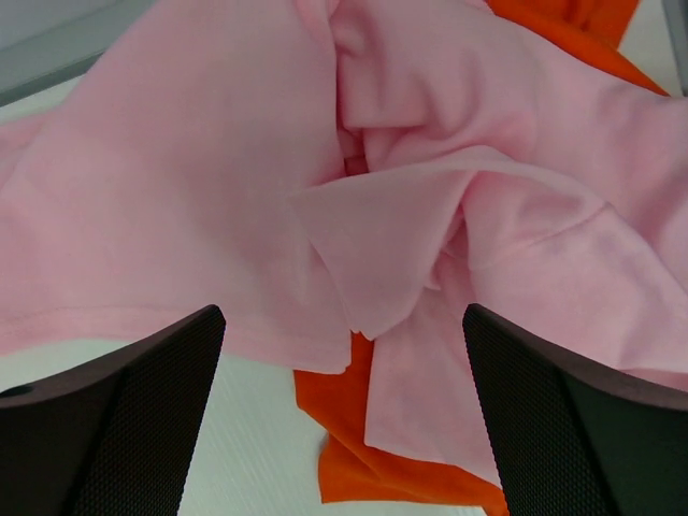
Along the line the hand is pointing, how far ahead of the fingertips does the pink cloth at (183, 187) lie?
=> That'd be 87 mm.
Are you pointing at the pink cloth closely enough that the miss is under 40 mm?
=> no
